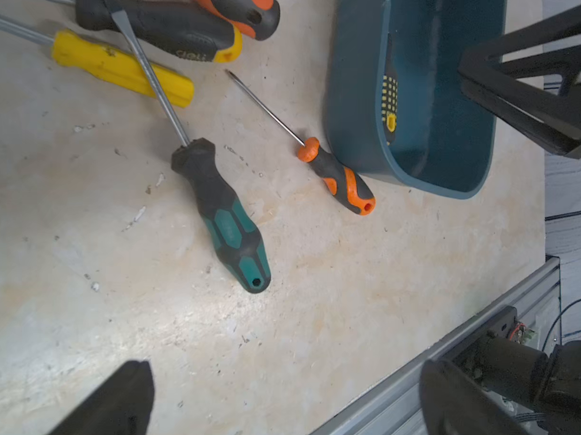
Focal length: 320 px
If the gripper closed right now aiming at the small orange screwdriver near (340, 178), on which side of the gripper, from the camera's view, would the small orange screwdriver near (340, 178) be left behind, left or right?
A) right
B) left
A)

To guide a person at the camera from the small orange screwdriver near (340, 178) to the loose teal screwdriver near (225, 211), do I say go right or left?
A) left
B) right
A)

